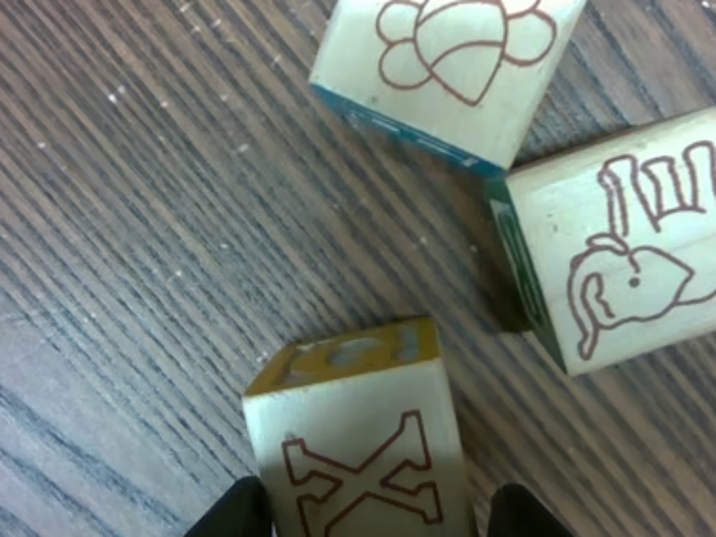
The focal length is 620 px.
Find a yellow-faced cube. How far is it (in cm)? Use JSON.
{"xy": [346, 403], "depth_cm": 8.9}
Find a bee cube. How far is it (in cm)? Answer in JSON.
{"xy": [454, 18], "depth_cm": 7.9}
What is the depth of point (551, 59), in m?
0.079
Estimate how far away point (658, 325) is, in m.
0.084
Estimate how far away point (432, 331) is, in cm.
10.5
